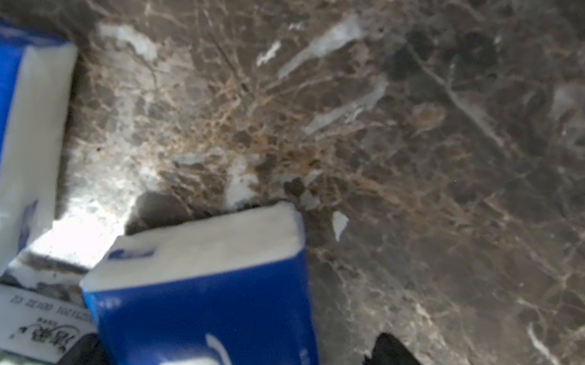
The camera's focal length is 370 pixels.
How far away from the viewer does the blue pack at pixel (213,312) sit?
(A) 81 millimetres
(B) 52 millimetres
A

quick q: the spot at pixel (320,227) under 300 millimetres from the cam?
(A) Yes
(B) No
A

What's the depth of the spot at pixel (51,245) in this frame?
(A) 103 millimetres
(B) 177 millimetres
A

Quick one: depth of the spot at pixel (16,344)?
(A) 54 millimetres
(B) 292 millimetres
(C) 95 millimetres
(D) 167 millimetres
C

the spot at pixel (544,261) vs the spot at pixel (527,10), which is further away
(A) the spot at pixel (544,261)
(B) the spot at pixel (527,10)
A

